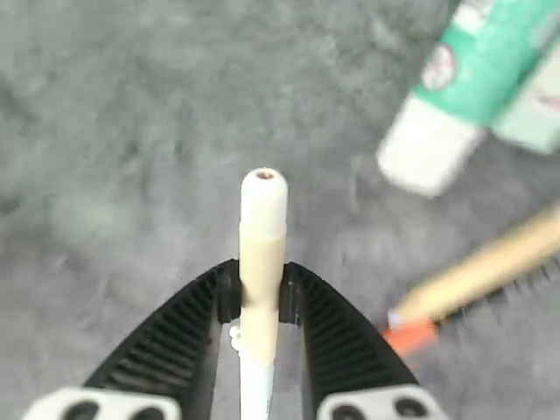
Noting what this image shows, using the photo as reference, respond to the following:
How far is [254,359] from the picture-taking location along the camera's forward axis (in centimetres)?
14.2

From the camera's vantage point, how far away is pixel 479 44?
10.6 cm

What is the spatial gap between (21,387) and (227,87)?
20.5 centimetres

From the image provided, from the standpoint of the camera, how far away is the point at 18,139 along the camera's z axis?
0.433 feet

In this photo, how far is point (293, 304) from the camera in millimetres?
123

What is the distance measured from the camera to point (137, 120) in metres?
0.126

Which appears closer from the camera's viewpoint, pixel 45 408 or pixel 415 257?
pixel 45 408

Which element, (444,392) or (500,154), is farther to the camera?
(444,392)

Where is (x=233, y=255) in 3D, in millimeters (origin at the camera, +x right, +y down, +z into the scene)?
(-17, 19, 156)

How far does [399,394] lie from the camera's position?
7.5 cm

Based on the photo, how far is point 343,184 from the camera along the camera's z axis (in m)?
0.134

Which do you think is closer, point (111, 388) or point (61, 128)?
point (111, 388)

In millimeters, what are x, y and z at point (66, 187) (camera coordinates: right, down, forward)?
(-75, -7, 142)

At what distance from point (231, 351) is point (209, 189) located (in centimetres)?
9.1

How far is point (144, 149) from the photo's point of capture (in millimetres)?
131

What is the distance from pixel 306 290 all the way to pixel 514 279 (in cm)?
9.0

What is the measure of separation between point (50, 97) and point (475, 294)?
164mm
